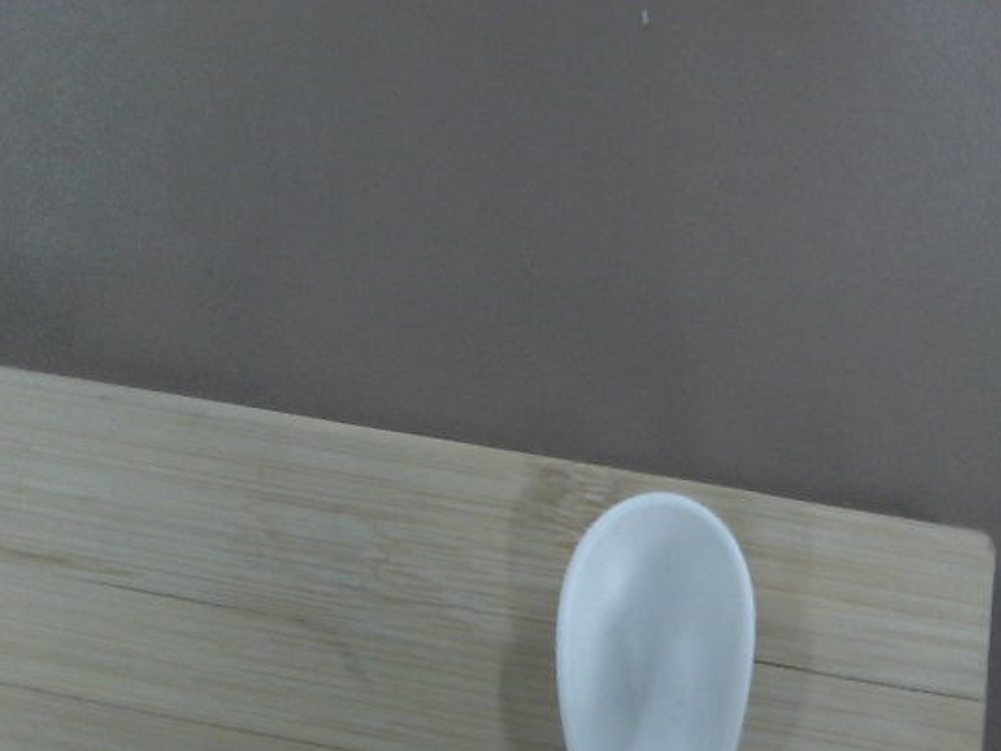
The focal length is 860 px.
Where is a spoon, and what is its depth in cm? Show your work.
Location: (657, 599)
Opposite edges: (558, 690), (747, 690)
Apparent size = 747 − 558 = 189 px
Physical size ≈ 3.5 cm
Distance = focal length × physical size / apparent size = 860 × 3.5 / 189 = 15.9 cm
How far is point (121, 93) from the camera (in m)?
0.22
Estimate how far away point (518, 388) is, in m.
0.20
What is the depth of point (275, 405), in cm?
19.7
